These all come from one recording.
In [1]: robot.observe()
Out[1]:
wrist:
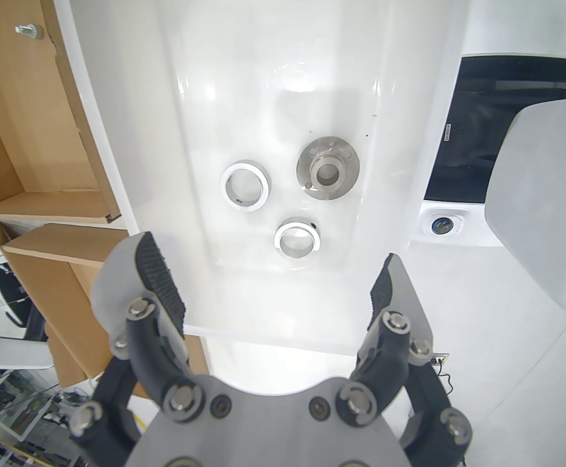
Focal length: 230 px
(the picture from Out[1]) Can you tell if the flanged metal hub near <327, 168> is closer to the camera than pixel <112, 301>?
Nope.

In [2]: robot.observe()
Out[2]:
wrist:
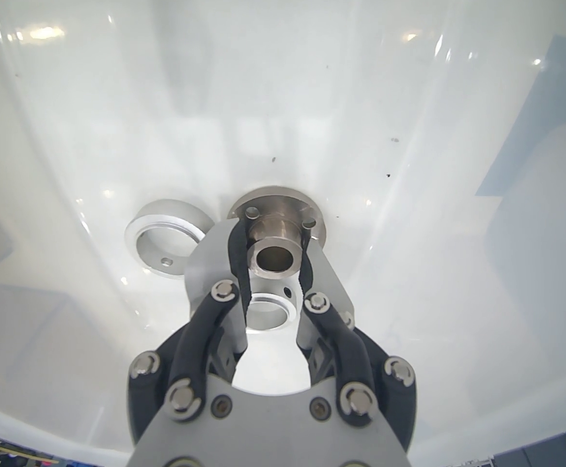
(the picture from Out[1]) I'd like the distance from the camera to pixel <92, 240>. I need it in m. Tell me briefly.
That's 0.262 m.

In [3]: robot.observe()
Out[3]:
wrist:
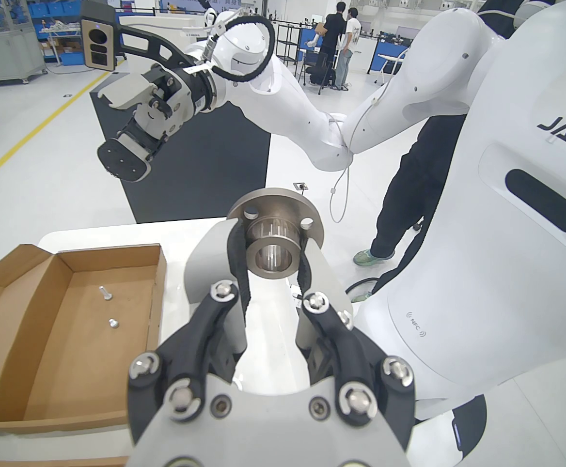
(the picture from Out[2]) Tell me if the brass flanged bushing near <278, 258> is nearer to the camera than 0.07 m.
Nope.

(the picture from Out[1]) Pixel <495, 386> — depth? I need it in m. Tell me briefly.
Roughly 1.460 m.

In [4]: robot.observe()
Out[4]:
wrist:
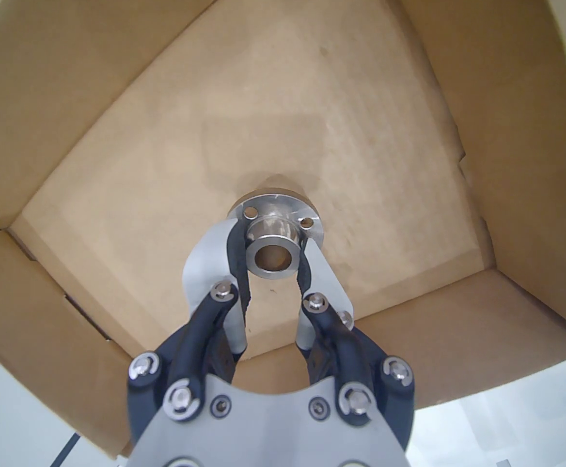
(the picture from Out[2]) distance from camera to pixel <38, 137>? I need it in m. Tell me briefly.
Roughly 0.097 m from the viewpoint.

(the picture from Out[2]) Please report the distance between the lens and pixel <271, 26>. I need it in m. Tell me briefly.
I'd estimate 0.080 m.

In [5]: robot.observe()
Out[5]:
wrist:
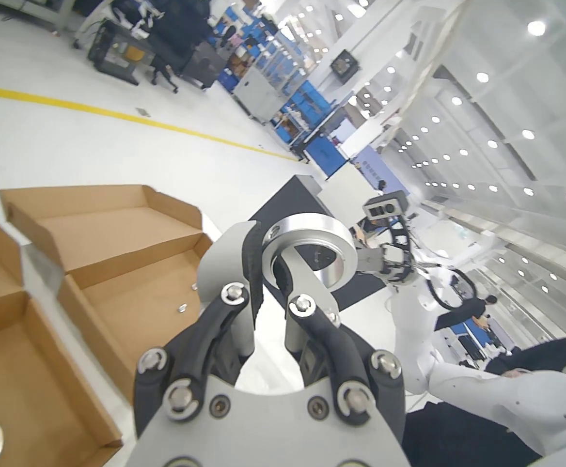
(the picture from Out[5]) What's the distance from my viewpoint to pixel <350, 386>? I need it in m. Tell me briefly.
Looks like 0.061 m.

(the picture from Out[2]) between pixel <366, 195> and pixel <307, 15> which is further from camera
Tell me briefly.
Pixel <366, 195> lies farther out.

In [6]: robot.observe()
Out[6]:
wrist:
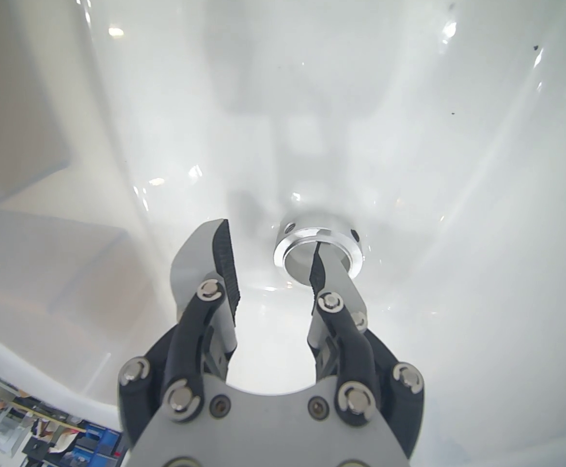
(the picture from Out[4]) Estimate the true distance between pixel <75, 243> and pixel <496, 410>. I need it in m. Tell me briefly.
About 0.380 m, straight-line.

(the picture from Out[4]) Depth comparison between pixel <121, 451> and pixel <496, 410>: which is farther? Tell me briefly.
Pixel <496, 410> is more distant.

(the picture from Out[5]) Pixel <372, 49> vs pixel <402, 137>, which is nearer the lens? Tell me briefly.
It's pixel <372, 49>.

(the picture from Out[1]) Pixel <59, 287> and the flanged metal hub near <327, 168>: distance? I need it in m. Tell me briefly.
Estimated: 0.428 m.

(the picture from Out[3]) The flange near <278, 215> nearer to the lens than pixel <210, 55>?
Yep.

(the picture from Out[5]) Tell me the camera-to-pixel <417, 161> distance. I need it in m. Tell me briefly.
Approximately 7.199 m.

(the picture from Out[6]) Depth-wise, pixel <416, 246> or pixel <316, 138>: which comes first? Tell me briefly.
pixel <316, 138>

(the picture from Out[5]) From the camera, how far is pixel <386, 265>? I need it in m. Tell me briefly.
It's roughly 0.381 m from the lens.

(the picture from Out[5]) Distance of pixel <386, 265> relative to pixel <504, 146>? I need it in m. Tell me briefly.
Straight line: 7.826 m.

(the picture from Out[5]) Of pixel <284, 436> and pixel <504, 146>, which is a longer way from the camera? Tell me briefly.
Pixel <504, 146> is further away.

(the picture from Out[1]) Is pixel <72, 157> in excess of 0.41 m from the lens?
Nope.

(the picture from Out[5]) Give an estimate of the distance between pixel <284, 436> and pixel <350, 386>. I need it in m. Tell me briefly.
~0.022 m

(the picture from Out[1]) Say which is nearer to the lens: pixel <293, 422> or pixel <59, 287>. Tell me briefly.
Pixel <293, 422> is nearer the lens.

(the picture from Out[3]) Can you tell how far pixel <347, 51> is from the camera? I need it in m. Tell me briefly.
I'd estimate 4.225 m.

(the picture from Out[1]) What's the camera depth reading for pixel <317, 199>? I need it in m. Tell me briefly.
Estimated at 0.237 m.

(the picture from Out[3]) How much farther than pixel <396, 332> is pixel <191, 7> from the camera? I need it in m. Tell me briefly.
Depth difference is 4.428 m.

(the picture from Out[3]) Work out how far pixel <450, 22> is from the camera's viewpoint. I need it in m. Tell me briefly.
Close to 0.288 m.

